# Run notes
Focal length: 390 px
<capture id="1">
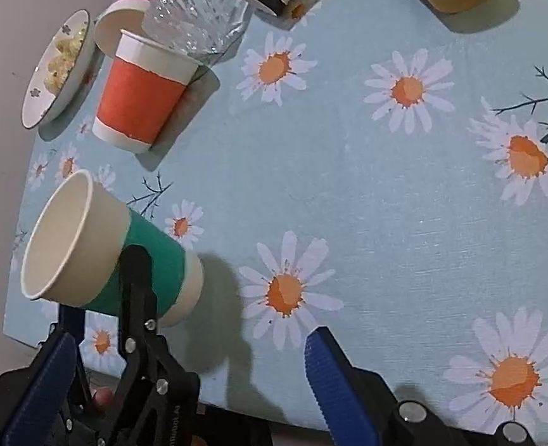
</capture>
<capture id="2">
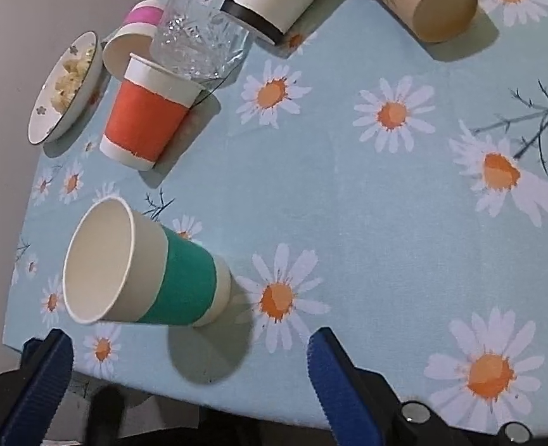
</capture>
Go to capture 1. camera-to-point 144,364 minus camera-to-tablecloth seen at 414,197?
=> -2.8 cm.
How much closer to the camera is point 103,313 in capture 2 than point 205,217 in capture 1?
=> 8.7 cm.
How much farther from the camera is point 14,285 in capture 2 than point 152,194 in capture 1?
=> 16.6 cm.
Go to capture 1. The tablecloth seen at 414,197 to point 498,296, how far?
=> 6.4 cm.
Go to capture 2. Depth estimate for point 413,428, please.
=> 7.5 cm.
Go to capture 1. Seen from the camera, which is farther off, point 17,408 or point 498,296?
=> Point 498,296.
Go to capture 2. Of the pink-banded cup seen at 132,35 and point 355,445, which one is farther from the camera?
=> The pink-banded cup seen at 132,35.
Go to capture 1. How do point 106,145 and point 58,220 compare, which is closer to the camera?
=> Point 58,220.
